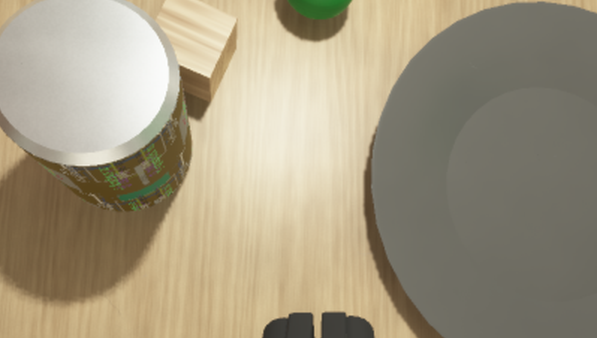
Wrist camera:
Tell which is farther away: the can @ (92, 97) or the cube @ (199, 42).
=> The cube.
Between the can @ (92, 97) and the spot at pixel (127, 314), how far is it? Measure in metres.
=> Roughly 0.138 metres in a straight line.
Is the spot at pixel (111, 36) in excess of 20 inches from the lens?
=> No.
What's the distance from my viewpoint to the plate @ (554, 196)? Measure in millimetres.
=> 375 millimetres from the camera.
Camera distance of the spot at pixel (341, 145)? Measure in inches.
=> Looks like 14.6 inches.
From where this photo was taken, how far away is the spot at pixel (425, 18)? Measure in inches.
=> 15.7 inches, roughly.
